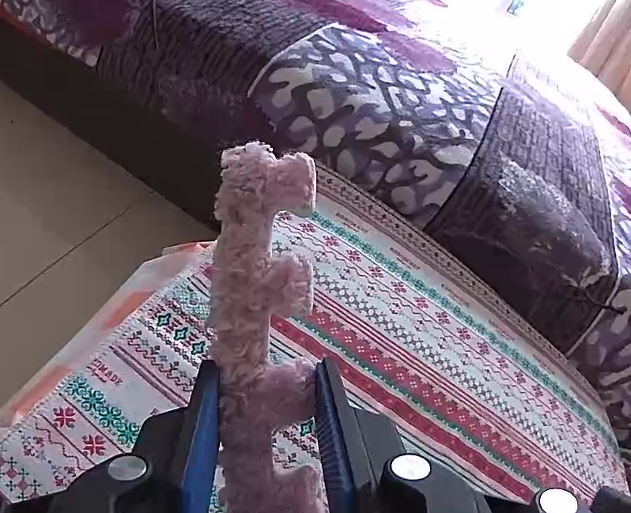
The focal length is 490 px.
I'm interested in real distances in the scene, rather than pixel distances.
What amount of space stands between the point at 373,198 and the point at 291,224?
0.419ft

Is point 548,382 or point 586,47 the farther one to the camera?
point 586,47

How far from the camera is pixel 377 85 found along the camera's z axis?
0.630 m

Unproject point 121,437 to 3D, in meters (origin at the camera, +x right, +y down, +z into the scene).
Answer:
(-0.133, 0.127, 0.303)

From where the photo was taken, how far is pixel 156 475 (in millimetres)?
75

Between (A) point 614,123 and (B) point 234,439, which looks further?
(A) point 614,123

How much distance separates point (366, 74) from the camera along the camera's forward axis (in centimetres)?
63.9

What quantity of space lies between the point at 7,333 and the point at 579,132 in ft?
3.605

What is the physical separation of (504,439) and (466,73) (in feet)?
2.115

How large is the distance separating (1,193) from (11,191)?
0.058 feet

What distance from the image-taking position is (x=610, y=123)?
1.145 metres

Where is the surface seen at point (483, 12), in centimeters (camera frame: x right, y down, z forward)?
(59.3, -83.0, 145.4)

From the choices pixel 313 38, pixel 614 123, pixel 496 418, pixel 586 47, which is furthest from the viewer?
pixel 586 47

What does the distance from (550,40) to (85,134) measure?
228.6 cm

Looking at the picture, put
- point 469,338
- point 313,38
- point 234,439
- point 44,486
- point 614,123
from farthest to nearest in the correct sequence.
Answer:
point 614,123 > point 313,38 > point 469,338 > point 44,486 > point 234,439

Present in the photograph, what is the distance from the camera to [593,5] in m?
1.909

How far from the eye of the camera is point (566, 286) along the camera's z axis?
0.569 m

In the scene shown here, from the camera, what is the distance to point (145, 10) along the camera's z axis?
0.625 metres

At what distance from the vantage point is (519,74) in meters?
1.009

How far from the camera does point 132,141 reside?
76.6 centimetres

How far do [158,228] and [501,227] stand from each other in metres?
0.540

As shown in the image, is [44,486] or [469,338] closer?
[44,486]

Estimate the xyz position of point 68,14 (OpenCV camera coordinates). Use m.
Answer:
(-0.400, -0.405, 0.660)
